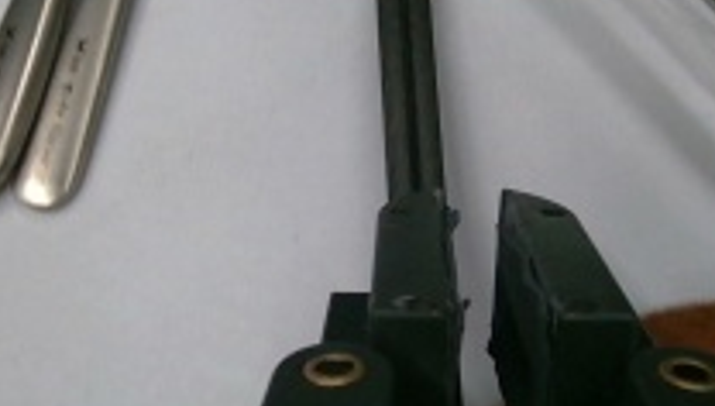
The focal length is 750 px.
<question>Work out whether point (166, 201) or point (469, 376) is the more distant one.</question>
<answer>point (166, 201)</answer>
<question>i need the depth for point (125, 387)</question>
<answer>13 centimeters</answer>
<question>Checking: how far is point (259, 283) from my camera right now?</question>
<answer>14 centimeters</answer>
<question>What's the depth of point (53, 397) in this frame?</question>
<answer>14 centimeters</answer>
